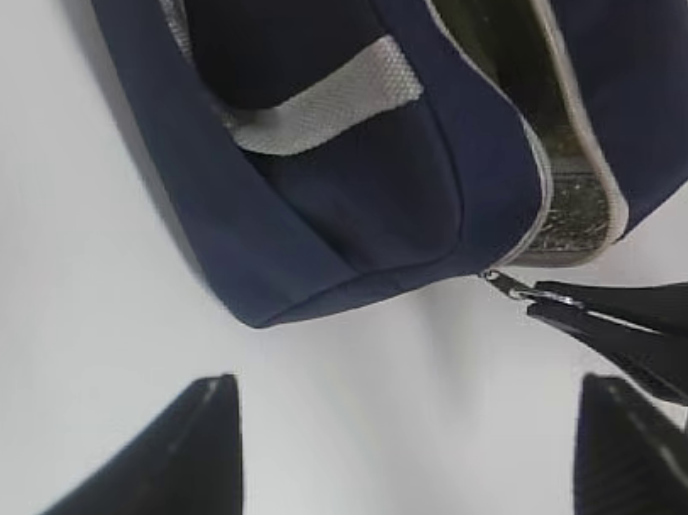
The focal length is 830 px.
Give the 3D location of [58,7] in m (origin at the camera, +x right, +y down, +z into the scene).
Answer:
(-0.142, -0.125, 0.418)

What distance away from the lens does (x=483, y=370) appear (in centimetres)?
48.6

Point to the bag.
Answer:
(329, 177)

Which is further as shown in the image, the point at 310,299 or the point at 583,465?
the point at 310,299

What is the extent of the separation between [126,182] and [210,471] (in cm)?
33.5

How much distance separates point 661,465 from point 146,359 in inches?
13.66

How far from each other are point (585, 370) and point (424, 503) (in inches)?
5.31

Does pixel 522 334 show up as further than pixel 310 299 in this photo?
Yes

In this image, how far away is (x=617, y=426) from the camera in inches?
3.94

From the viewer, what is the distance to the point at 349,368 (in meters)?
0.453

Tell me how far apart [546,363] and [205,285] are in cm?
21.3

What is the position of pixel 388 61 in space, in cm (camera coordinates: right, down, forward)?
(1.4, -5.9, 24.9)

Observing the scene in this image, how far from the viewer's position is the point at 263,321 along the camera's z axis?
394 millimetres

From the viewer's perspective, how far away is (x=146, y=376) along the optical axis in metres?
0.410

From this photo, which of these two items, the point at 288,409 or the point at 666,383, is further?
the point at 288,409

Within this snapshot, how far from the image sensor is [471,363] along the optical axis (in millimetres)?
484

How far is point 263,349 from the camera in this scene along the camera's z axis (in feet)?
1.427

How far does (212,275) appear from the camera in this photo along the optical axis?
0.395 metres
